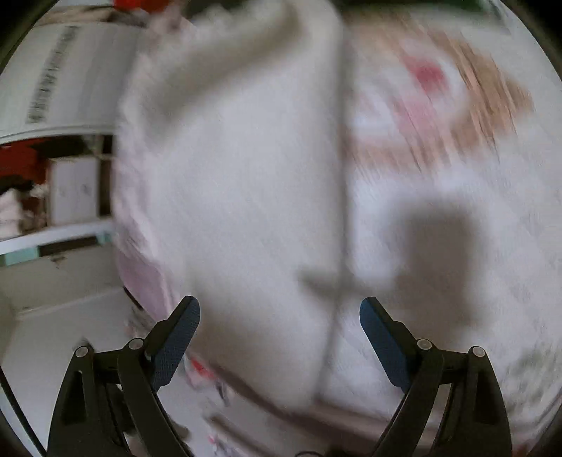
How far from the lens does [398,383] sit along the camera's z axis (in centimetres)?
5.9

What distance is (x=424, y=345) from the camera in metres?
0.061

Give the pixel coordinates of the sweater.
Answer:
(238, 182)

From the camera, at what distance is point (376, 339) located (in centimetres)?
8.3

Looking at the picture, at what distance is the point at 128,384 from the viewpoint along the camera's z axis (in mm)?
41
